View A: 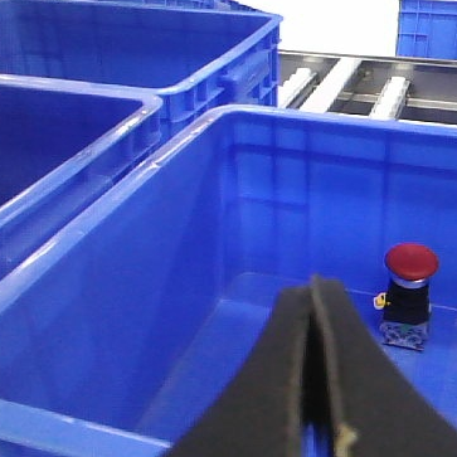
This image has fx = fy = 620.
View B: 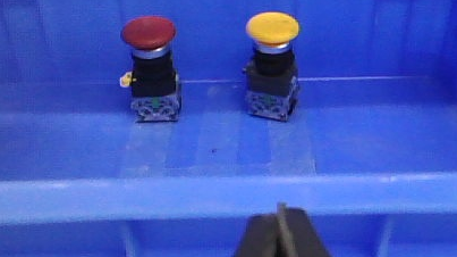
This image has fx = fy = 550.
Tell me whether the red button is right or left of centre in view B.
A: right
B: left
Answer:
B: left
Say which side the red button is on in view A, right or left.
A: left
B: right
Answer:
B: right
